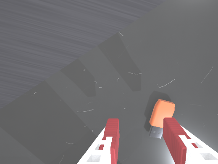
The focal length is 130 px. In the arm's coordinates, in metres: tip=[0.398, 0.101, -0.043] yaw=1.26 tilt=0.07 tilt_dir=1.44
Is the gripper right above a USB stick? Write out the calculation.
USB stick: pixel (158, 116)
Going straight down, the gripper lands at: (136, 114)
Error right in the picture ~ 0.020 m
Error up in the picture ~ 0.001 m
Picture right, in the arm's axes = (cos(yaw), sin(yaw)) = (cos(1.26), sin(1.26)) = (0.306, 0.952)
Picture up, in the arm's axes = (-sin(yaw), cos(yaw)) = (-0.952, 0.306)
Move = error right * picture right + error up * picture up = 0.020 * (0.306, 0.952) + 0.001 * (-0.952, 0.306) = (0.005, 0.019) m
Goal = tip + move = (0.398, 0.101) + (0.005, 0.019) = (0.403, 0.120) m
Distance to move = sqrt(0.005**2 + 0.019**2) = 0.01965 m
Lined up (within 0.02 m)? 0.01965 < 0.02, so yes
